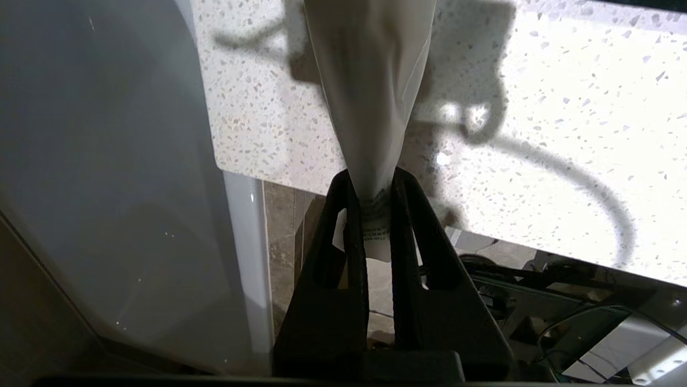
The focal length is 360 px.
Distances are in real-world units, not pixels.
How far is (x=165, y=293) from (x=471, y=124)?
974 mm

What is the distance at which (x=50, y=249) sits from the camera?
0.958m

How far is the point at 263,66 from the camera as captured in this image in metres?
0.228

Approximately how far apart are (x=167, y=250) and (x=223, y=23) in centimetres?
74.4

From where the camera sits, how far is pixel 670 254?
24.1 centimetres

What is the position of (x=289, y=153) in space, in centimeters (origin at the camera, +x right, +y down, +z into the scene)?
(-3.9, -3.0, 26.7)

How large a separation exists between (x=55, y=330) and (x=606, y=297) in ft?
4.560

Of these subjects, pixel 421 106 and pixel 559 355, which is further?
pixel 559 355

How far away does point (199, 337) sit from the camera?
1064 millimetres

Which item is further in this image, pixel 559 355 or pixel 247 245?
pixel 247 245

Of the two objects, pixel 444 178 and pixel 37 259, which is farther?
pixel 37 259

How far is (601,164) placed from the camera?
0.700 feet

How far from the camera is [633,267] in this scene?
0.255m

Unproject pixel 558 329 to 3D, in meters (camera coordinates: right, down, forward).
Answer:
(0.258, 0.162, 0.422)

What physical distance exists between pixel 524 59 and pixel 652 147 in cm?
9.1

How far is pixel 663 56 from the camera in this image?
173 mm

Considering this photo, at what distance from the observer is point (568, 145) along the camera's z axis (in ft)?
0.694
